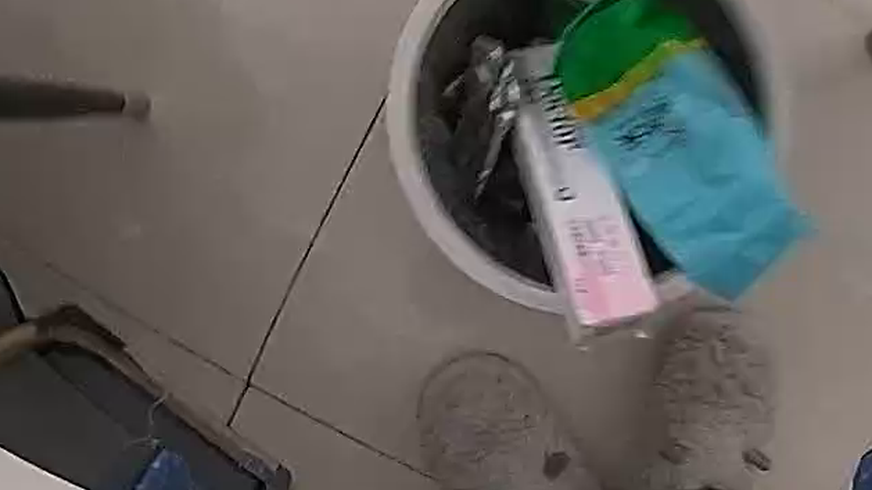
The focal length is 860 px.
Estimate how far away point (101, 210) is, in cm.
69.6
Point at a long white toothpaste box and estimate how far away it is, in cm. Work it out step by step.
Pixel: (589, 240)
Opposite edges: (529, 203), (609, 176)
Apparent size = √((609 − 529)² + (203 − 176)²) = 84 px
Real size ≈ 4.6 cm
Distance = focal length × real size / apparent size = 860 × 4.6 / 84 = 47.1 cm
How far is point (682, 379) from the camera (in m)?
0.663
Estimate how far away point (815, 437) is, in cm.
71.6
